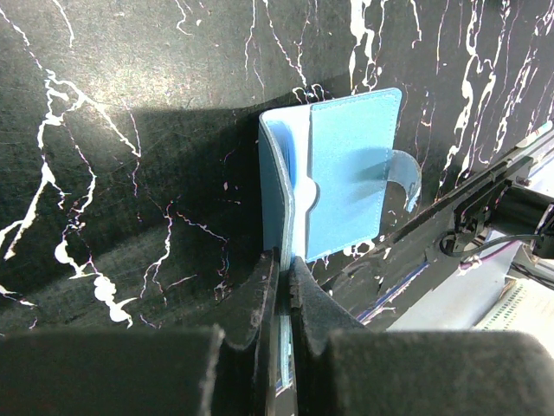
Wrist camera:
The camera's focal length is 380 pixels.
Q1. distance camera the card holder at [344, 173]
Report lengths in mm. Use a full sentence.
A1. From where the picture was taken, the card holder at [344, 173] is about 214 millimeters away.

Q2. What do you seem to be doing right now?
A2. I seem to be grasping or handling a light blue wallet-like case.

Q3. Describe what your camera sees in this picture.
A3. A dark gripper is over a light blue, wallet-like case standing partly open on a black surface with white marble-like veins, with a black device and a cable off to the right.

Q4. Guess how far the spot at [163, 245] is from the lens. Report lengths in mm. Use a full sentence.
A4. The distance between the lens and the spot at [163, 245] is 174 millimeters.

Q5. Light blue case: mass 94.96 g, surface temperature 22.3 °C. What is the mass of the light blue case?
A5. The light blue case has a mass of 94.96 g.

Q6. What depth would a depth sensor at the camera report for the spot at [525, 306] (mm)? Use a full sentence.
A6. The photo places the spot at [525, 306] at a depth of 797 millimeters.

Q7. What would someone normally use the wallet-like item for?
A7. It is normally used for holding and carrying cards.

